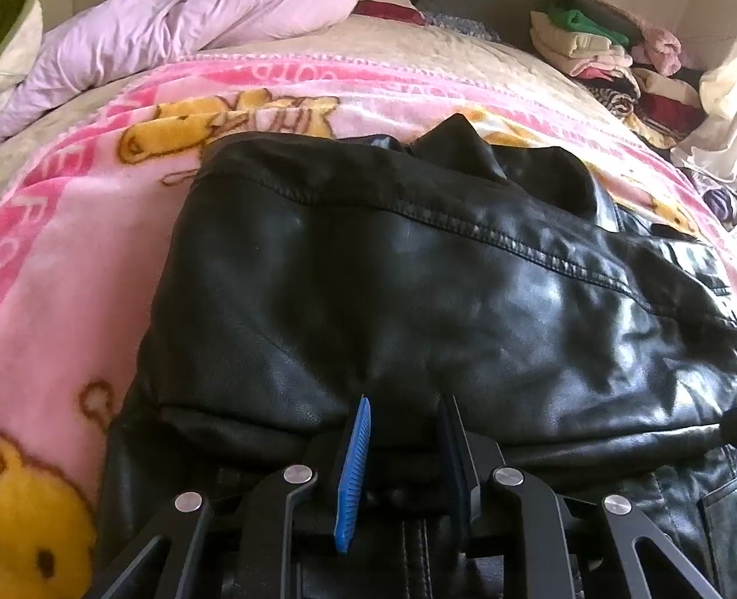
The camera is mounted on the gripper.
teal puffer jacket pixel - Not visible.
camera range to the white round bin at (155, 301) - Not in frame.
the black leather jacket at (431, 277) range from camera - 14.4 cm.
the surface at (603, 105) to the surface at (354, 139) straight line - 146.9 cm.
